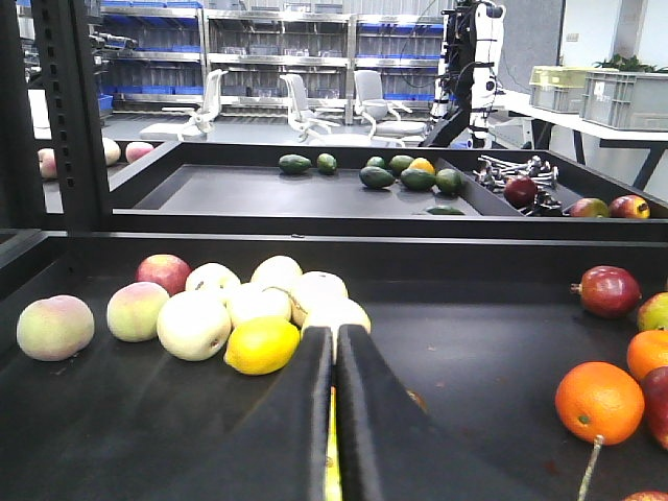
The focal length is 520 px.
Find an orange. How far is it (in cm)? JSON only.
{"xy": [599, 401], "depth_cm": 49.4}
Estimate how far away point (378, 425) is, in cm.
7.7
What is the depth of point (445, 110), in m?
2.77
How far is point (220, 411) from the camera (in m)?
0.55
